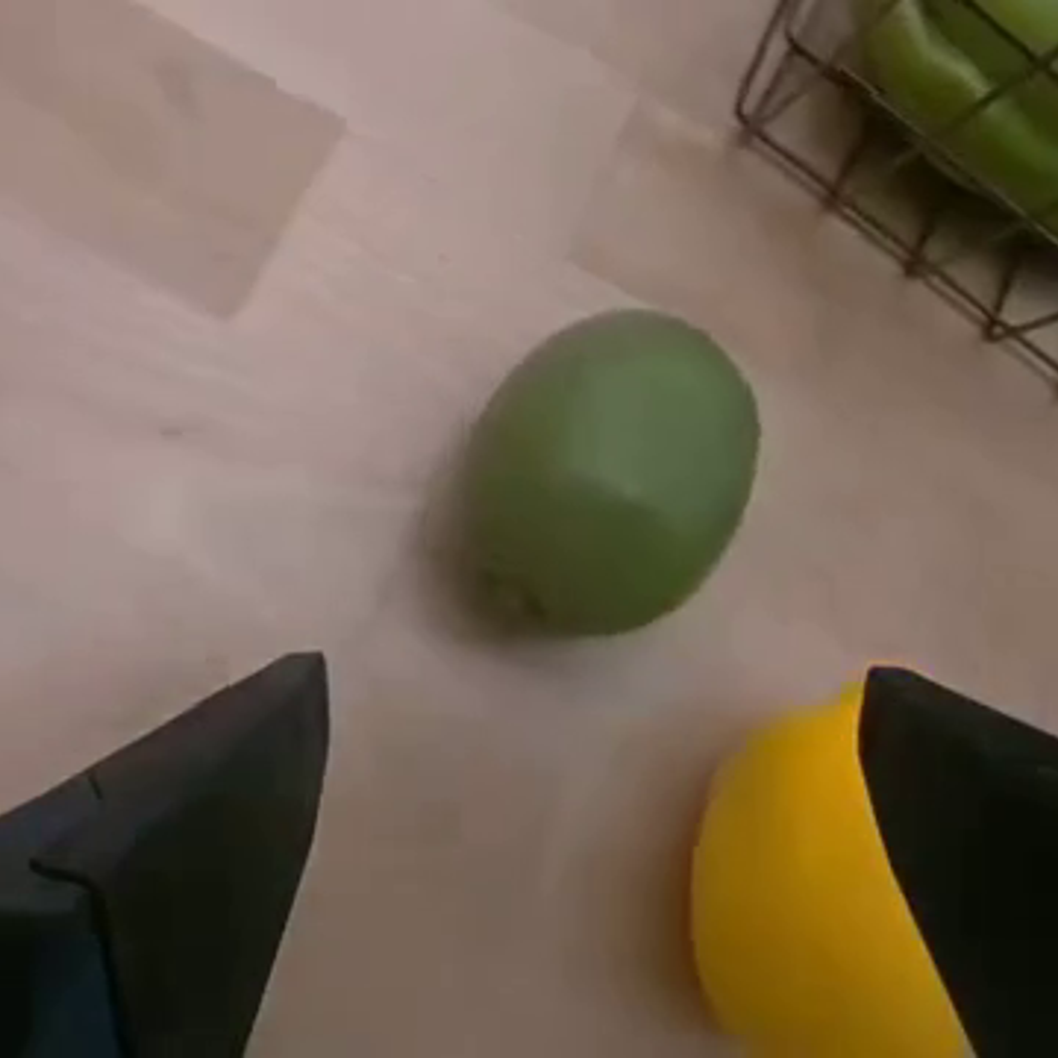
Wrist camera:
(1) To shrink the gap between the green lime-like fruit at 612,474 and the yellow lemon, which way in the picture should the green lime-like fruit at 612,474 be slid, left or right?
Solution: right
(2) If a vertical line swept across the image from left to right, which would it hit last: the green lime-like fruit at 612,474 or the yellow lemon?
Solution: the yellow lemon
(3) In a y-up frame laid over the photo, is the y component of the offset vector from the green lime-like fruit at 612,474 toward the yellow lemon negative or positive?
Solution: negative
